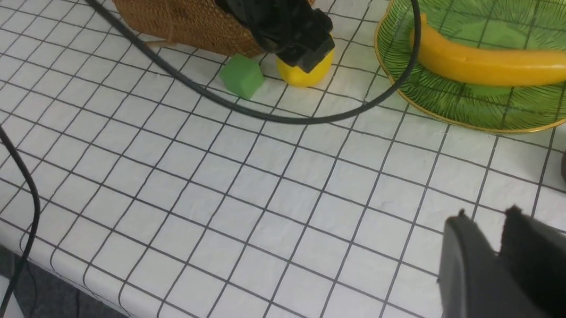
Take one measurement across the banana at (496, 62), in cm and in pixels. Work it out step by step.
Real size ≈ 15.2 cm
Edges: (420, 42), (564, 80)
Size in the image = √((564 − 420)² + (80 − 42)²) = 149 px
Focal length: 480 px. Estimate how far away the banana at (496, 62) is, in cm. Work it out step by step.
Depth = focal length × real size ÷ size in the image = 480 × 15.2 ÷ 149 = 49.0 cm
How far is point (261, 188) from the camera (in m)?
0.519
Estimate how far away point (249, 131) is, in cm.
56.3
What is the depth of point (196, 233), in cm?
50.5
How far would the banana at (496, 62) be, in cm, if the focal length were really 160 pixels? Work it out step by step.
Depth = focal length × real size ÷ size in the image = 160 × 15.2 ÷ 149 = 16.3 cm
